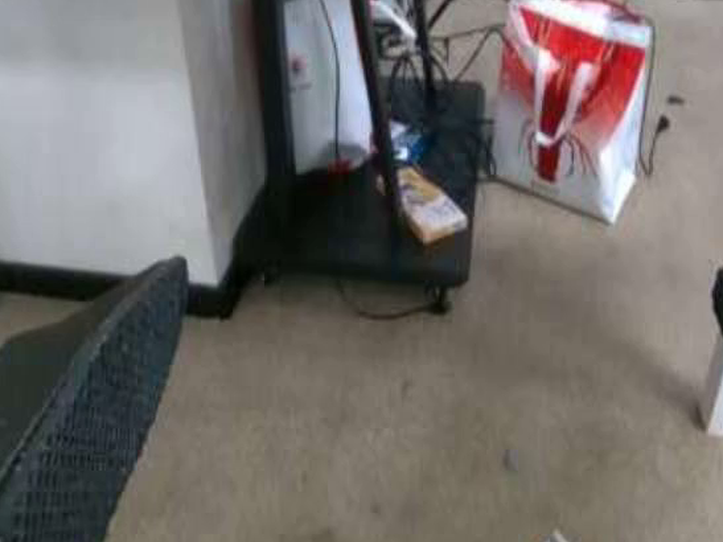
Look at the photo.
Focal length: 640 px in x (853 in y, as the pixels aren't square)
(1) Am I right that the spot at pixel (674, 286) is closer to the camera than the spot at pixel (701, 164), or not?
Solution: Yes.
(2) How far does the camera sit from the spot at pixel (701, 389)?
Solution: 967 mm.
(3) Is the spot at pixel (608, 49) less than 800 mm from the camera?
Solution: No.
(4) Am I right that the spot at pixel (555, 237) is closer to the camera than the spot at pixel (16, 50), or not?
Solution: No.
